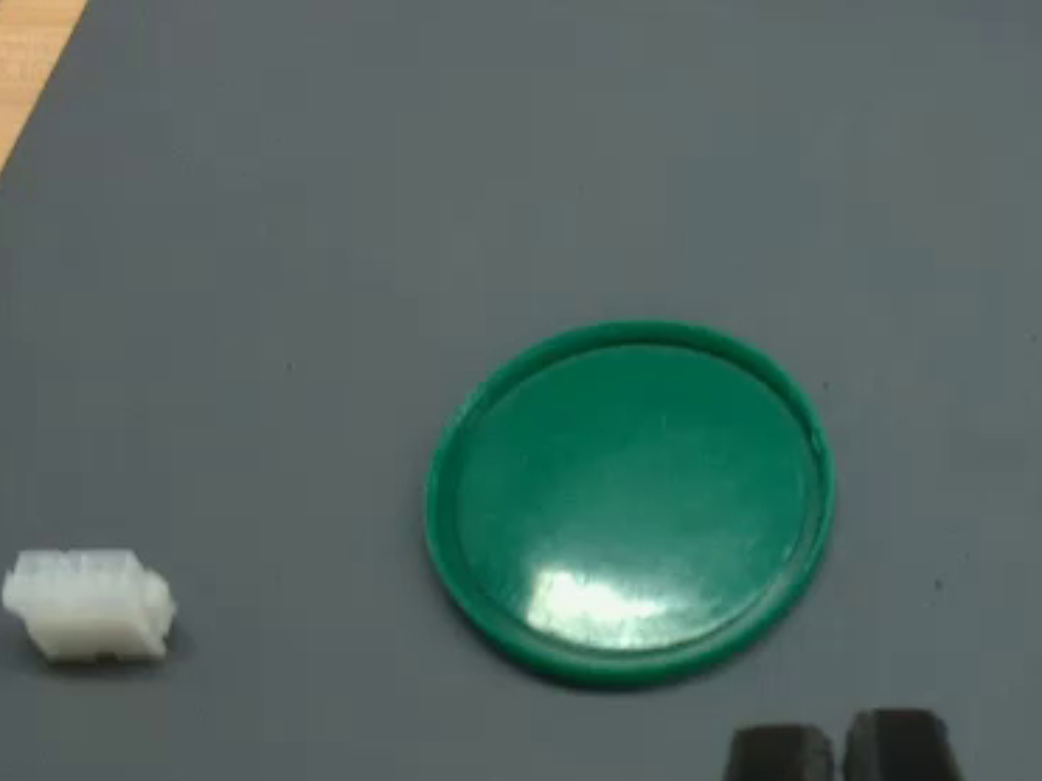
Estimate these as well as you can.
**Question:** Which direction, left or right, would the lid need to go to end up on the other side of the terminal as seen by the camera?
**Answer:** left

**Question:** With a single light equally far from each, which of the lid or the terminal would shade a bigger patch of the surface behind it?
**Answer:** the lid

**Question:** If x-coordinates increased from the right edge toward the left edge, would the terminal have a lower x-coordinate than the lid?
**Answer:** no

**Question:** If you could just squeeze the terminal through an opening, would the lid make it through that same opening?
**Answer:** no

